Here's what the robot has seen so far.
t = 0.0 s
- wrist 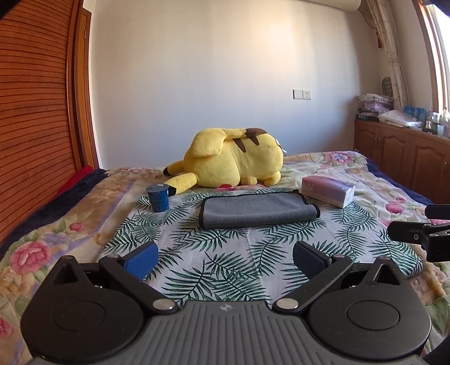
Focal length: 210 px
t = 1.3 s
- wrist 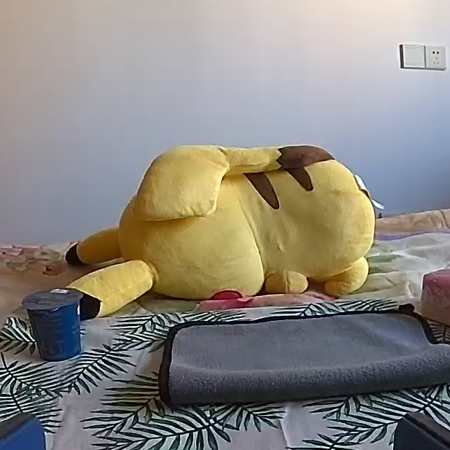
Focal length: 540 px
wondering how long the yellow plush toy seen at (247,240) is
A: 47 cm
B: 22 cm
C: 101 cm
A
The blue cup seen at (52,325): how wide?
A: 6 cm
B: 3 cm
A
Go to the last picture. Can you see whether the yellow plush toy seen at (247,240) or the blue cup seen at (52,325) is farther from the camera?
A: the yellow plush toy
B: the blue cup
A
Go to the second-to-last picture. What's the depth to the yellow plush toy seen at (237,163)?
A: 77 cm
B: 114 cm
A
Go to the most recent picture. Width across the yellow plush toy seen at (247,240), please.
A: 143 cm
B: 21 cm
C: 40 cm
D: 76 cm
B
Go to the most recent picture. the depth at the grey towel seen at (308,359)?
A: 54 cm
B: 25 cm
A
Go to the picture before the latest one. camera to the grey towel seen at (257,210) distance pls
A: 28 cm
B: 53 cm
B
